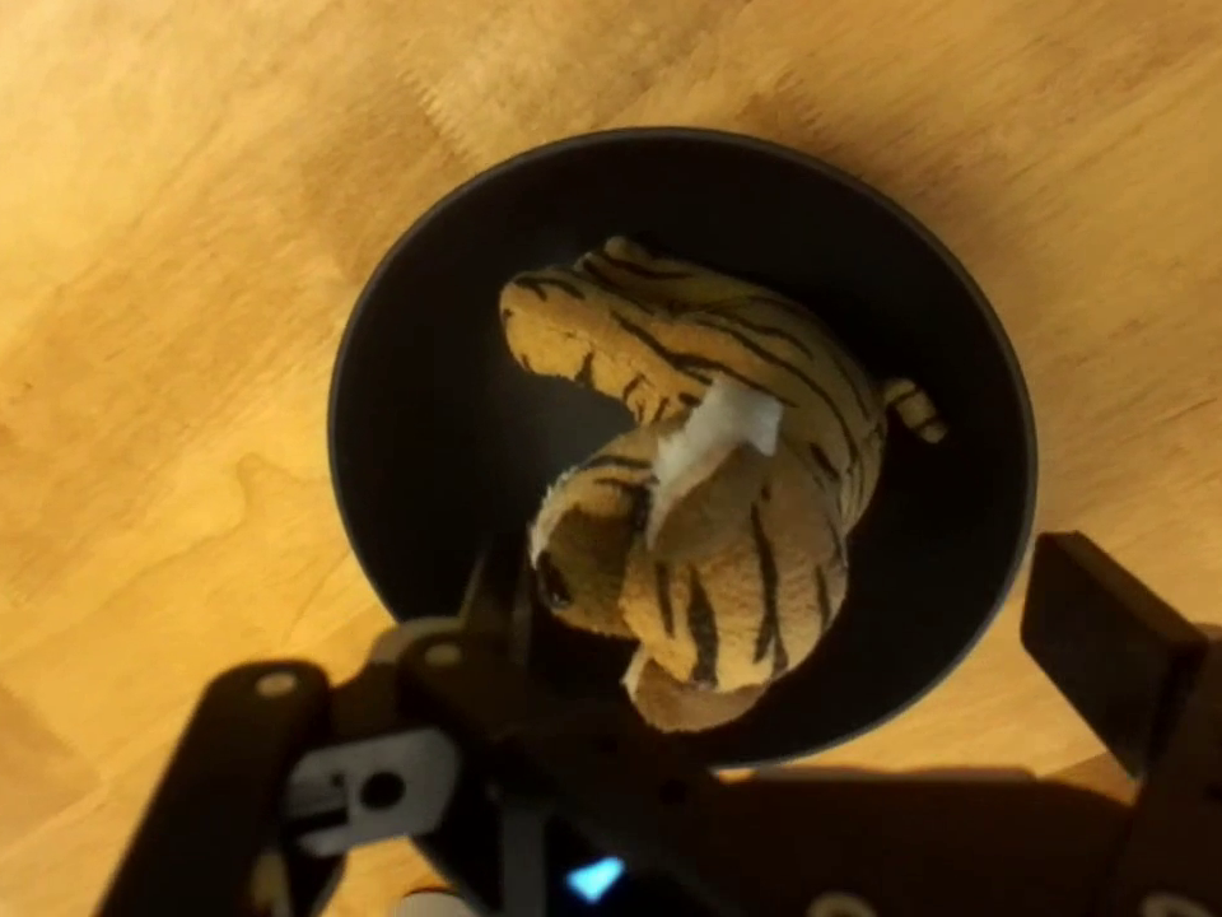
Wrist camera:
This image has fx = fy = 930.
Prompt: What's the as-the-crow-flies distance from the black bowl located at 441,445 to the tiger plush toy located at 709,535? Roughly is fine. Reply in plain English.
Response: Around 13 cm, point to point.

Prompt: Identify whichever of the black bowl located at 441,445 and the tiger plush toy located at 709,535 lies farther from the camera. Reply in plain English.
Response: The black bowl lies farther out.

